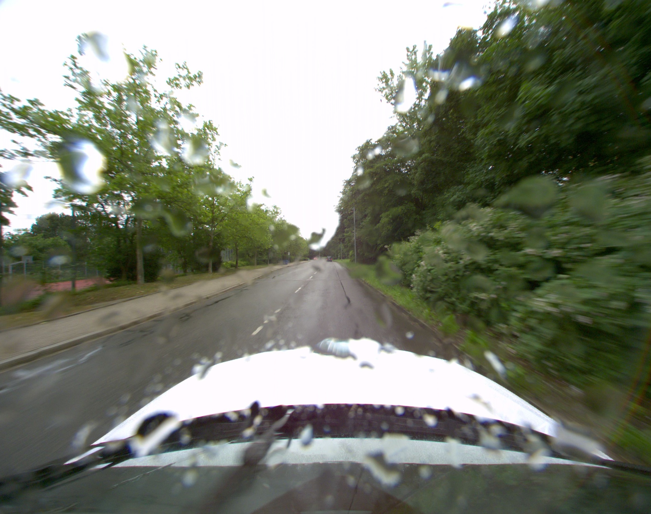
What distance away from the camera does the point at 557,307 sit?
250 cm

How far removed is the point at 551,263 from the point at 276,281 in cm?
1400

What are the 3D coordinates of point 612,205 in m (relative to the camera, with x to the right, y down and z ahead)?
(3.82, -0.66, 3.29)

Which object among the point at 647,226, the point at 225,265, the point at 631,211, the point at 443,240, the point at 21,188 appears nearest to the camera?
the point at 647,226

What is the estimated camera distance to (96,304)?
8.99 m

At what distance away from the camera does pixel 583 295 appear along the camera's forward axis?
106 inches

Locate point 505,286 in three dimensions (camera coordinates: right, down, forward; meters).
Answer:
(2.76, 0.49, 3.83)

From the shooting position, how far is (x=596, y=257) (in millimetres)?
3153

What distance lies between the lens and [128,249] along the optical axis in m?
13.1

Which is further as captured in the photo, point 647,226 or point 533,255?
point 533,255

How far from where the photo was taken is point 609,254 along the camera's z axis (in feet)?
9.43

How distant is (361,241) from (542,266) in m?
24.3

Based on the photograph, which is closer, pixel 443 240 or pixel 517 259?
pixel 517 259

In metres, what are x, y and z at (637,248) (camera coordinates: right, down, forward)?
(3.11, -0.07, 2.46)

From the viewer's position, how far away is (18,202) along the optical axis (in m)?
11.7

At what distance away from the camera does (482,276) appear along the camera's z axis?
445 cm

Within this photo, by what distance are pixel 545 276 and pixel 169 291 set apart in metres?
13.2

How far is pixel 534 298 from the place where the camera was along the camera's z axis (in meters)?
2.73

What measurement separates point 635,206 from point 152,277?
19.5 metres

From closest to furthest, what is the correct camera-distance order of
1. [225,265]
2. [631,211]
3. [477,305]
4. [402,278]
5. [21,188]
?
[631,211] < [477,305] < [402,278] < [21,188] < [225,265]

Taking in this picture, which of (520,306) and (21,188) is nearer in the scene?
(520,306)

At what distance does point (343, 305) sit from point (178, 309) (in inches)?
211

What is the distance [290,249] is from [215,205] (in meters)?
55.7
